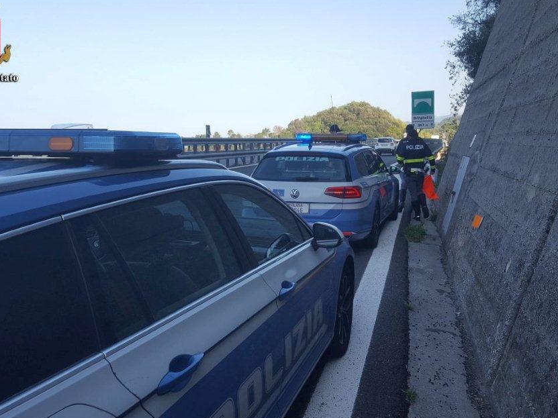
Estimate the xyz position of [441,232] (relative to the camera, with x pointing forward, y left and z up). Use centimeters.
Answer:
(856, -292, -42)

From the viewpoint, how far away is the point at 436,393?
3.51 m

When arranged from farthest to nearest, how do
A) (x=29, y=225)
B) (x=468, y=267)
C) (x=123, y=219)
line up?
(x=468, y=267) > (x=123, y=219) > (x=29, y=225)

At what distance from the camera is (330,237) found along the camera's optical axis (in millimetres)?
3440

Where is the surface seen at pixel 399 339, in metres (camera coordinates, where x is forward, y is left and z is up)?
(4.45, -1.12, -1.22)

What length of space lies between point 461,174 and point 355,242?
7.02 ft

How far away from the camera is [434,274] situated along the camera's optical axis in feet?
21.2

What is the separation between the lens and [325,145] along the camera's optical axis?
311 inches

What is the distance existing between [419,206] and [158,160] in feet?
28.9

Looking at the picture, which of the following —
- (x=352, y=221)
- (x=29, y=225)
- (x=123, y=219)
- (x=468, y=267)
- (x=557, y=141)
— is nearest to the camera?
(x=29, y=225)

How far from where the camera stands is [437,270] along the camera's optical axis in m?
6.61

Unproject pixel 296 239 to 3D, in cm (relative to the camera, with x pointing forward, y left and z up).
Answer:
(335, -12, -22)

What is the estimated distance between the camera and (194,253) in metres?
2.28

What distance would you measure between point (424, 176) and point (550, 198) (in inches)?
260

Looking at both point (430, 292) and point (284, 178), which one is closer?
point (430, 292)

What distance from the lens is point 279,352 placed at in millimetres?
2624

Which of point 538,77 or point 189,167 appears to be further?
point 538,77

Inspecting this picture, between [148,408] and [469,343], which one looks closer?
[148,408]

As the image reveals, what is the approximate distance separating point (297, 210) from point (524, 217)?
11.8 feet

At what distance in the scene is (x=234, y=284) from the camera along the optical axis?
7.64 ft

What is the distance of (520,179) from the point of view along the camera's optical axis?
4.38 metres

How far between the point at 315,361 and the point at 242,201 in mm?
1297

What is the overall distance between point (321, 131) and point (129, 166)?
7675cm
